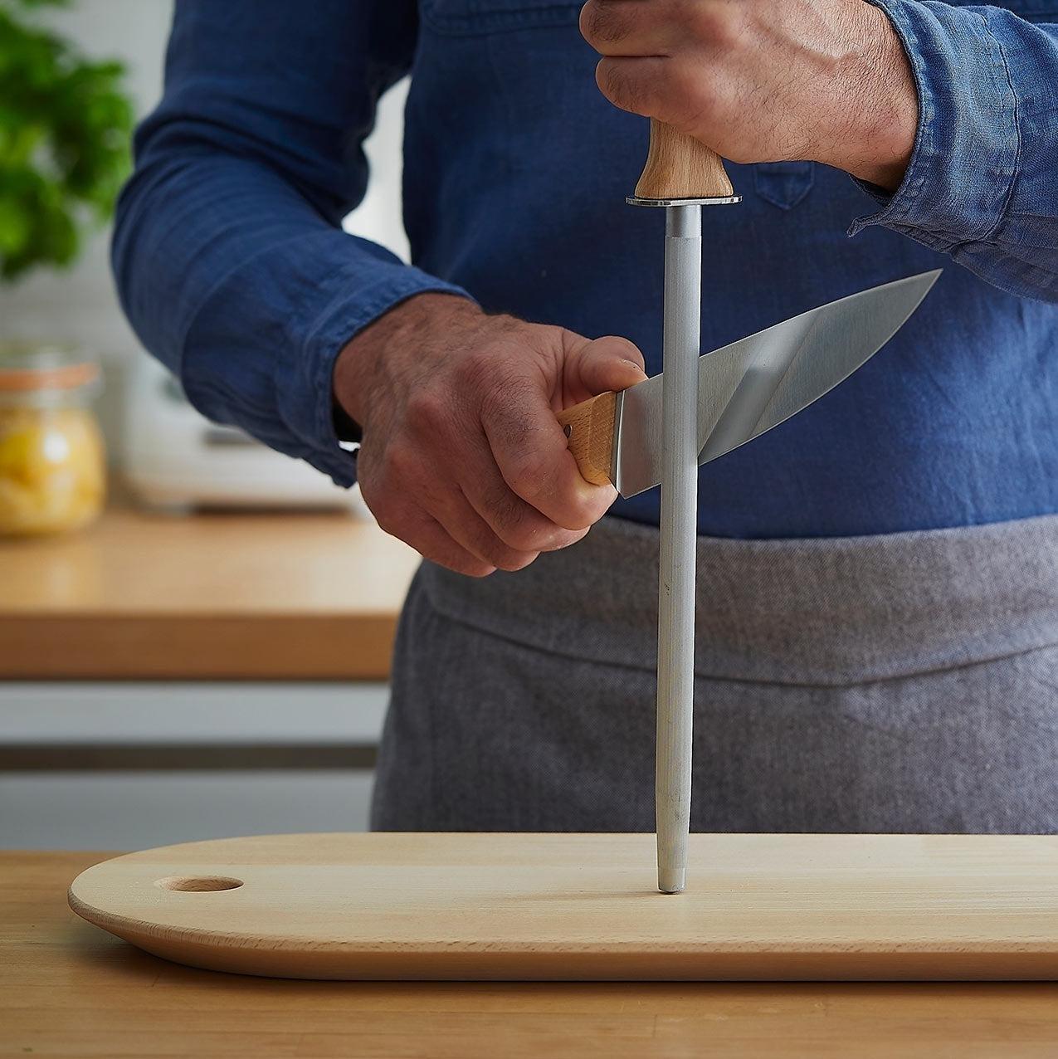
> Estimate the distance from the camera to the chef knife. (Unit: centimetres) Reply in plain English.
I'd say 86 cm.
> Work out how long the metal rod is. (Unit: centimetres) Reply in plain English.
I make the metal rod about 26 cm.
